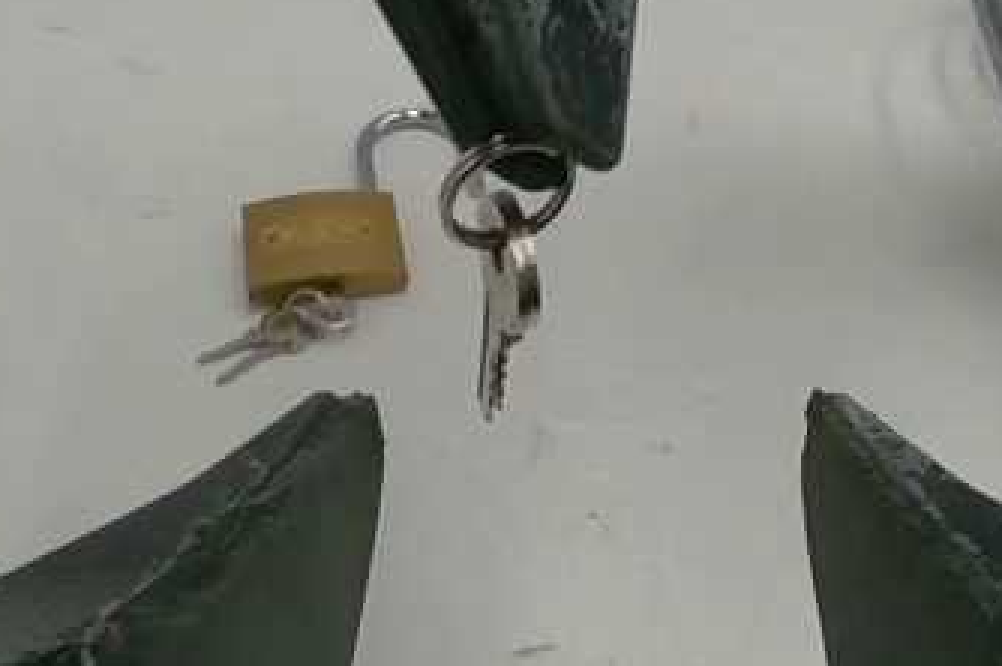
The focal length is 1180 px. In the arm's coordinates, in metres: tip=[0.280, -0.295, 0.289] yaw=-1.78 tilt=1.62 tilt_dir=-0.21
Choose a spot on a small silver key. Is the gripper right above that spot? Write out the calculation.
Small silver key: at (508, 268)
Where the gripper would land: (586, 421)
Gap right in the image ≈ -0.009 m
Gap up in the image ≈ -0.001 m
Image right, in the arm's axes = (cos(yaw), sin(yaw)) = (cos(-1.78), sin(-1.78)) = (-0.208, -0.978)
Image up, in the arm's axes = (-sin(yaw), cos(yaw)) = (0.978, -0.208)
Move = gap right × image right + gap up × image up = -0.009 × (-0.208, -0.978) + (-0.001) × (0.978, -0.208) = (0.001, 0.009) m
Goal = tip + move = (0.280, -0.295) + (0.001, 0.009) = (0.281, -0.286) m
Length of the move = √(0.001² + 0.009²) = 0.009 m
Lined up (within 0.02 m)? 0.009 < 0.02, so yes
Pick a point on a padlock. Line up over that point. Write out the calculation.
Padlock: at (316, 238)
Where the gripper would land: (586, 421)
Gap right in the image ≈ -0.109 m
Gap up in the image ≈ 0.265 m
Image right, in the arm's axes = (cos(yaw), sin(yaw)) = (cos(-1.78), sin(-1.78)) = (-0.208, -0.978)
Image up, in the arm's axes = (-sin(yaw), cos(yaw)) = (0.978, -0.208)
Move = gap right × image right + gap up × image up = -0.109 × (-0.208, -0.978) + 0.265 × (0.978, -0.208) = (0.282, 0.051) m
Goal = tip + move = (0.280, -0.295) + (0.282, 0.051) = (0.562, -0.244) m
Length of the move = √(0.282² + 0.051²) = 0.287 m
Lined up already (within 0.02 m)? 0.287 ≥ 0.02, so no
